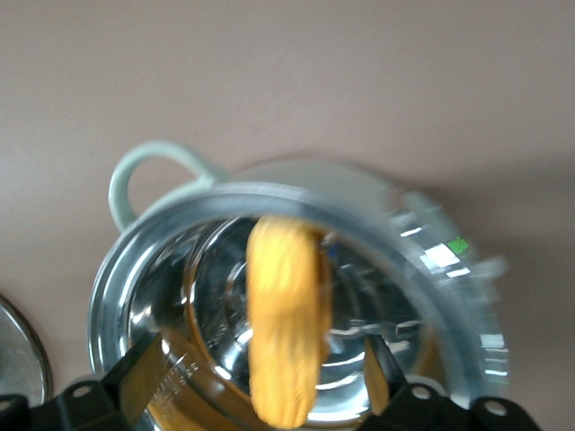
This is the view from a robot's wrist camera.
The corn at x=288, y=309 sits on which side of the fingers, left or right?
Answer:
right
